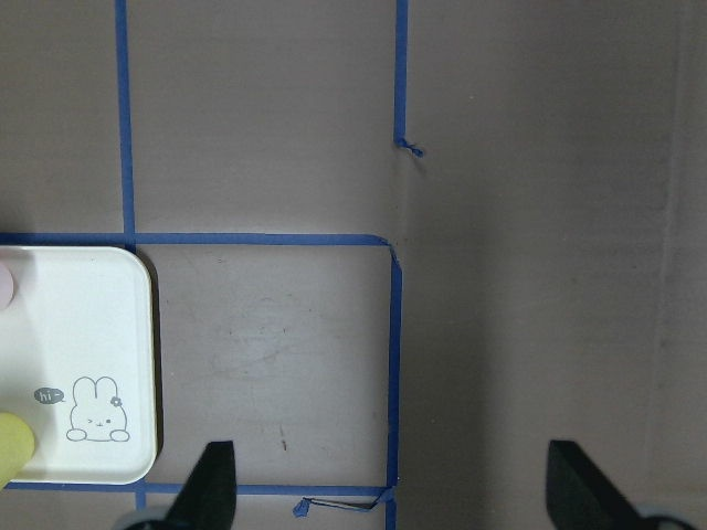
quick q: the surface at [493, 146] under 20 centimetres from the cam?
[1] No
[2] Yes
1
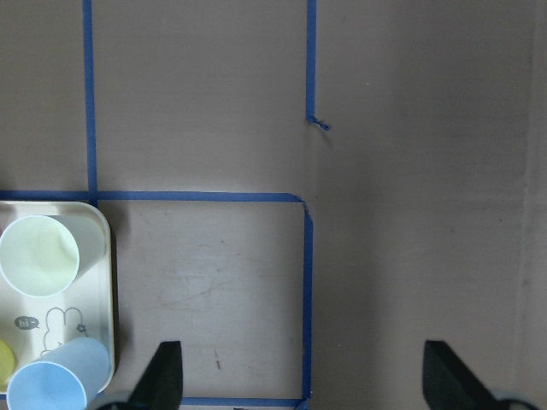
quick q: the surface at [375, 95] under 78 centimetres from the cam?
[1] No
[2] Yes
2
